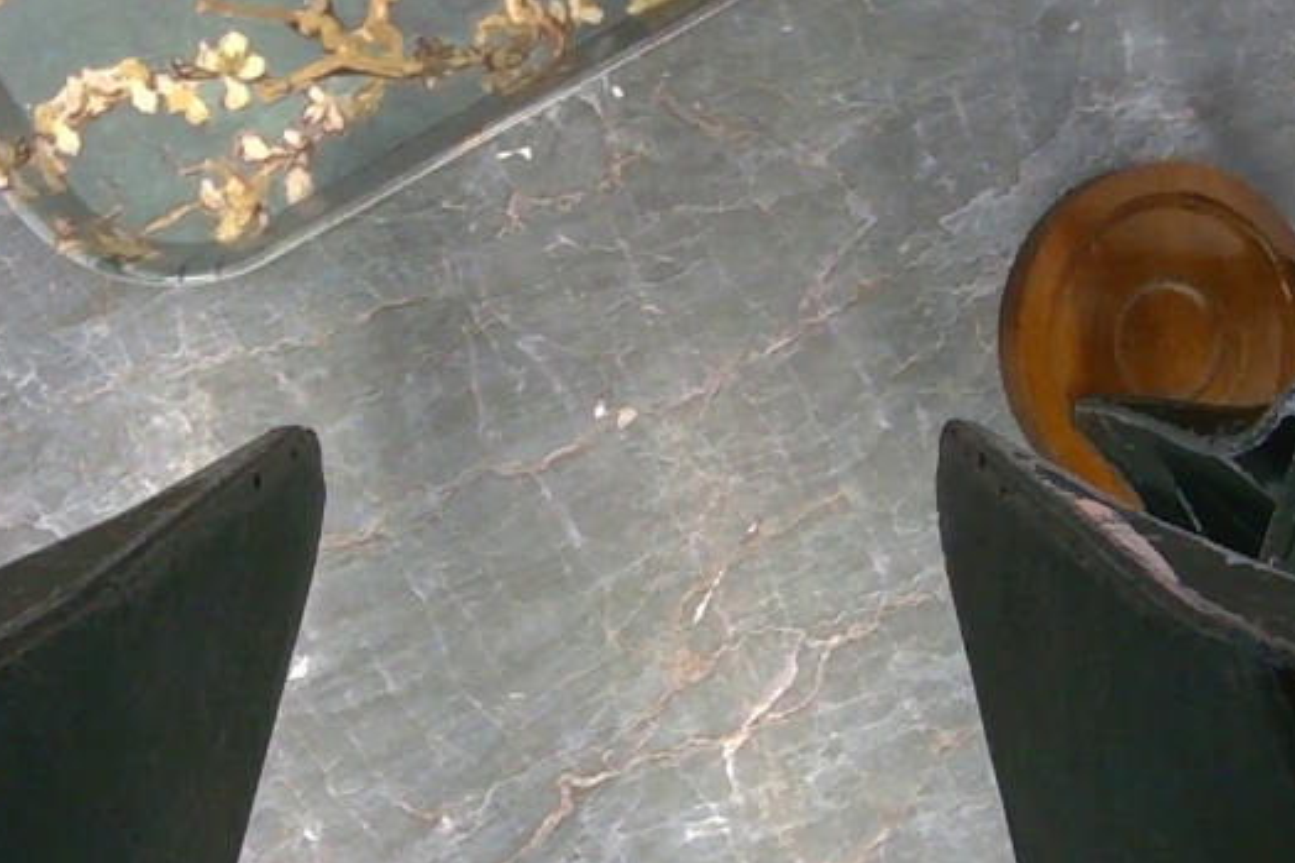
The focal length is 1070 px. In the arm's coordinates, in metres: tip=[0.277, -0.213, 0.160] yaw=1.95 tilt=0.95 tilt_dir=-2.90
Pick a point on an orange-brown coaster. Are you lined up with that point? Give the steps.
Orange-brown coaster: pixel (1155, 307)
Spot straight below the gripper: (520, 414)
Error right in the picture ≈ 0.194 m
Error up in the picture ≈ 0.031 m
Picture right, in the arm's axes = (cos(yaw), sin(yaw)) = (cos(1.95), sin(1.95)) = (-0.370, 0.929)
Picture up, in the arm's axes = (-sin(yaw), cos(yaw)) = (-0.929, -0.370)
Move = error right × picture right + error up × picture up = 0.194 × (-0.370, 0.929) + 0.031 × (-0.929, -0.370) = (-0.101, 0.169) m
New position = tip + move = (0.277, -0.213) + (-0.101, 0.169) = (0.176, -0.044) m
Length of the move = √((-0.101)² + 0.169²) = 0.197 m
Lined up (within 0.02 m)? 0.197 ≥ 0.02, so no
